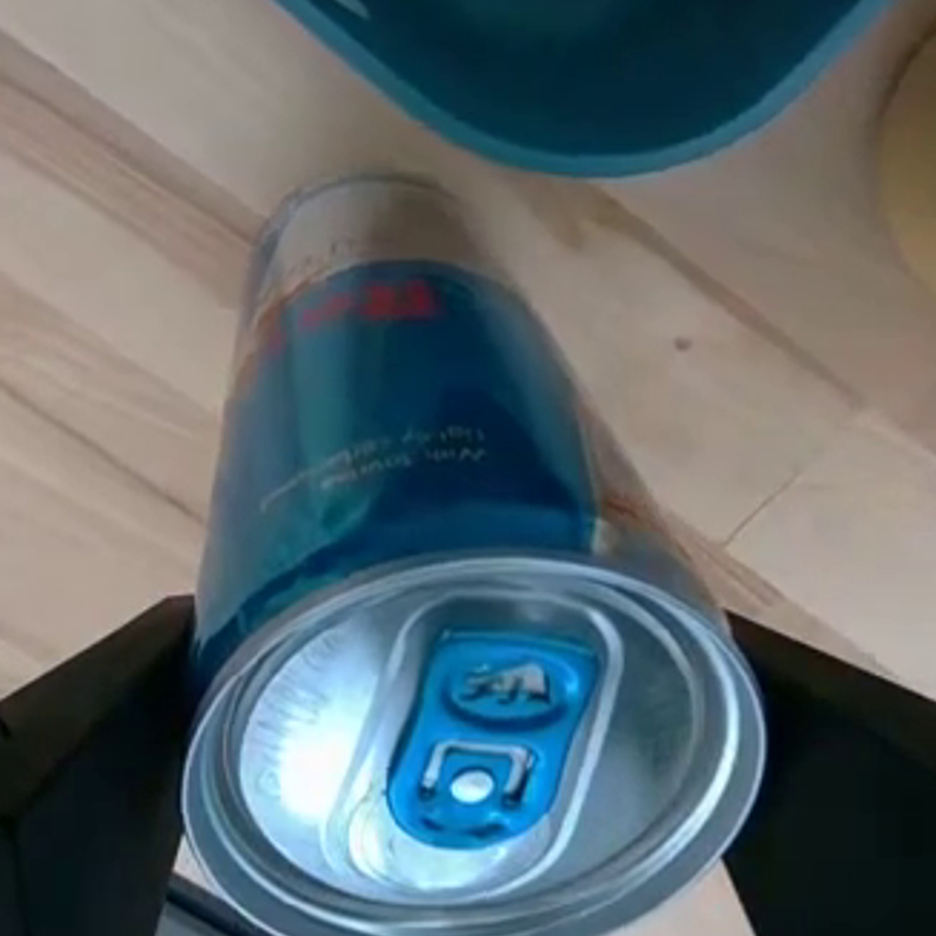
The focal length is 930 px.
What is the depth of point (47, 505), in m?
0.240
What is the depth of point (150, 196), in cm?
20.5
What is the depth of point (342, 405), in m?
0.094
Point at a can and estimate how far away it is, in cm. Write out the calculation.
Pixel: (473, 771)
Opposite edges: (203, 556), (706, 594)
Apparent size = √((706 − 203)² + (594 − 556)²) = 504 px
Actual size ≈ 4.6 cm
Depth = focal length × actual size ÷ apparent size = 930 × 4.6 ÷ 504 = 8.5 cm
